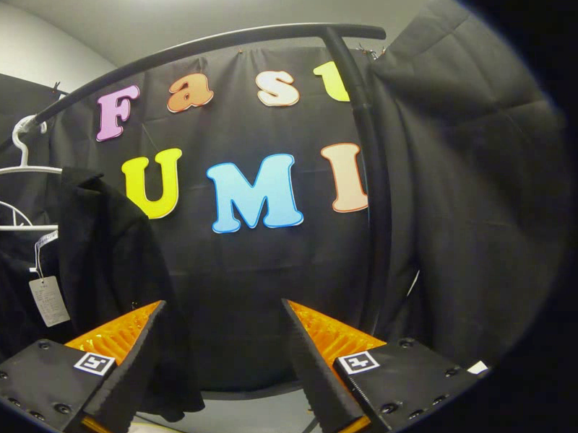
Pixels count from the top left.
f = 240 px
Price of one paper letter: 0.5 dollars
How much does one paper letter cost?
One paper letter costs 0.5 dollars.

From this vantage point, how far off is point (115, 120)?
30.8in

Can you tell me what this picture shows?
A two-fingered gripper faces a black cloth backdrop decorated with colourful letters, with a dark rail and some hangers on the left.

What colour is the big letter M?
Light blue

If you measured from the camera, would the point at pixel (100, 266) or point (314, 225) be closer?
the point at pixel (100, 266)

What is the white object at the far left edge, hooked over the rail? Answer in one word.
Hanger

